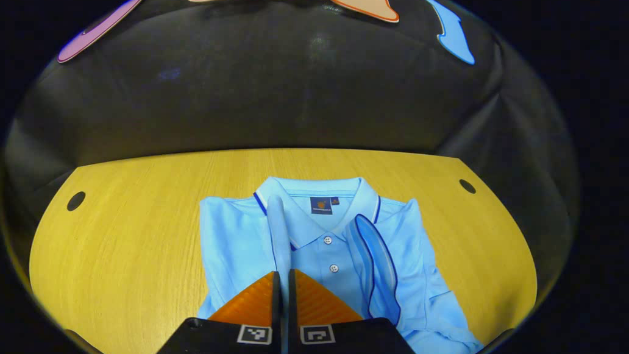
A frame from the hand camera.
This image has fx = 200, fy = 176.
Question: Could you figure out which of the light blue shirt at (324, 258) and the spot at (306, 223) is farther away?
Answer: Looks like the spot at (306, 223).

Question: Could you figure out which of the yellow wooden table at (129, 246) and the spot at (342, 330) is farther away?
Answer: Looks like the yellow wooden table at (129, 246).

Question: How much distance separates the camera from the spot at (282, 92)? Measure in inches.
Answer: The camera is 10.4 in from the spot at (282, 92).

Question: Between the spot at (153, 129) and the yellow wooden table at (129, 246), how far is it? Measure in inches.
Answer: The distance is about 8.3 in.

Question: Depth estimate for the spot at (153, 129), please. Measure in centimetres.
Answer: The camera is 22.7 cm from the spot at (153, 129).

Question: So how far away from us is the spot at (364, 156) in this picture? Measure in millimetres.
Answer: About 347 mm from the camera.

